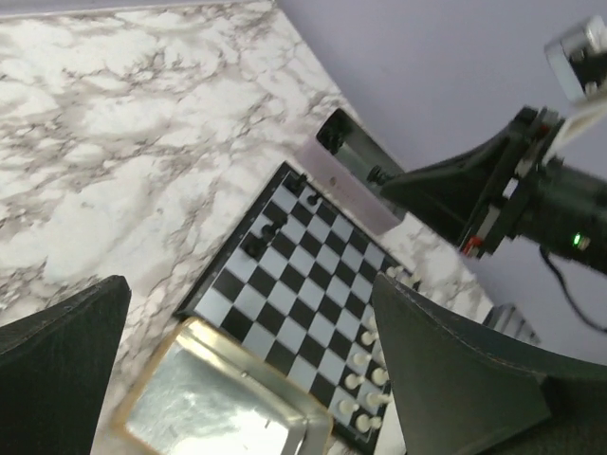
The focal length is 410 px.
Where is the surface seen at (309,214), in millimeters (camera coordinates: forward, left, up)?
(578, -7, 18)

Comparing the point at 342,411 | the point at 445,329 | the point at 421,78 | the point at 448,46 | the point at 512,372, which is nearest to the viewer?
the point at 512,372

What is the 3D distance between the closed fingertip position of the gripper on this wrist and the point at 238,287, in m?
0.325

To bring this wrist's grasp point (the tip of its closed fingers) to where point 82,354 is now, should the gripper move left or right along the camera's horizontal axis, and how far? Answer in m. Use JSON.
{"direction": "left", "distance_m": 0.040}

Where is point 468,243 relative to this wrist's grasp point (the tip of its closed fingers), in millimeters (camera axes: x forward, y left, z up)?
(168, -141, 9)

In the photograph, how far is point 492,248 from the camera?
302mm

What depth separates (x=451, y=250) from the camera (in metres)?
0.772

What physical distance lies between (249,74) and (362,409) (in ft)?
1.693

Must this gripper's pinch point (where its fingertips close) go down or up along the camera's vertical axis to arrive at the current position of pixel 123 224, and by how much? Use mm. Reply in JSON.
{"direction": "up", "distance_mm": 24}

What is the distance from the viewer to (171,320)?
420 millimetres

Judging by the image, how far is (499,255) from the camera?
30.28 inches

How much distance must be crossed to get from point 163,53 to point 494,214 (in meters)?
0.493

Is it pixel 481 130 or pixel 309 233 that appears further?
pixel 481 130

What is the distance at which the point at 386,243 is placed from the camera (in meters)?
0.675

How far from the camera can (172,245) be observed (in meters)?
0.456

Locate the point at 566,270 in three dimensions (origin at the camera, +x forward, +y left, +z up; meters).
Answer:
(0.716, -0.436, -0.072)

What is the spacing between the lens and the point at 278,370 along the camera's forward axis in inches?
17.77

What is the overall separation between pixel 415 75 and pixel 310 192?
306mm

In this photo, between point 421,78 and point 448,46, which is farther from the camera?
point 421,78

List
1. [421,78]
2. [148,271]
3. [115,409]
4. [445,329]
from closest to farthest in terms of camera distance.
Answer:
[445,329]
[115,409]
[148,271]
[421,78]

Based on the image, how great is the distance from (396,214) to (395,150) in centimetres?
19.0

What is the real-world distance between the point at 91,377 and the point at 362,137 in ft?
2.099

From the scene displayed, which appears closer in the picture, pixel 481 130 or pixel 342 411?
pixel 342 411

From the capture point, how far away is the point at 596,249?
271mm

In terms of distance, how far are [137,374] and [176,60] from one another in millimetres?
432

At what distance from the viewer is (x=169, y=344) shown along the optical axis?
1.244ft

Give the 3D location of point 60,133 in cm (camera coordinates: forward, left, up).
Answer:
(43.3, 26.9, 10.5)
